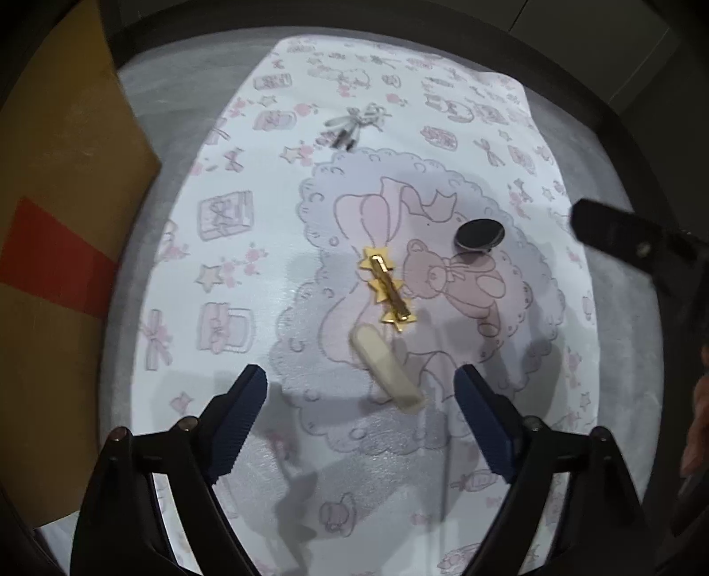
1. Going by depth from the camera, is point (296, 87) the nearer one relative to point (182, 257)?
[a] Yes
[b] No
b
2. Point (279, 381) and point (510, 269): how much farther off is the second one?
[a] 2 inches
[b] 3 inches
a
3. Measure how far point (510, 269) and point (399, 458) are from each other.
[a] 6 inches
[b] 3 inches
a
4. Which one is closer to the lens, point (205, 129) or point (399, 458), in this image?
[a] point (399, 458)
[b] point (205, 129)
a
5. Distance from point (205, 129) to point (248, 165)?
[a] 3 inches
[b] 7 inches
a
